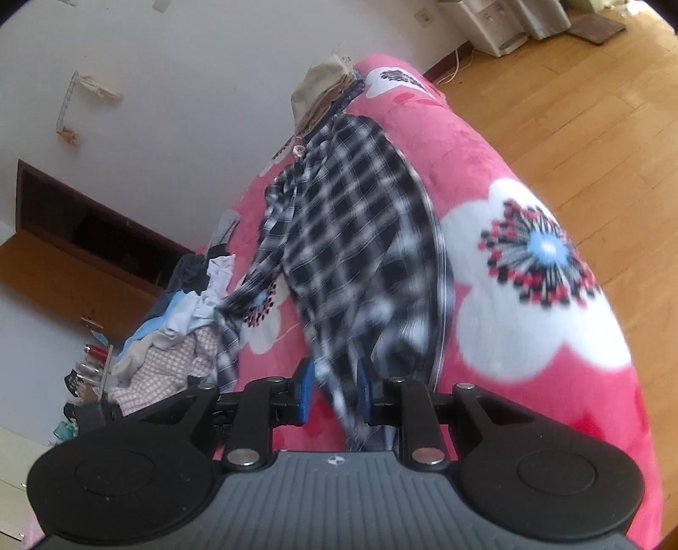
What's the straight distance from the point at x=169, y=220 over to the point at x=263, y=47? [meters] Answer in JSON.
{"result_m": 1.3}
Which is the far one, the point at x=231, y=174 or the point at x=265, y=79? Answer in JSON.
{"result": "point at x=231, y=174"}
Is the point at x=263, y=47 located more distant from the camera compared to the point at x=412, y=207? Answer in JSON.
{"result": true}
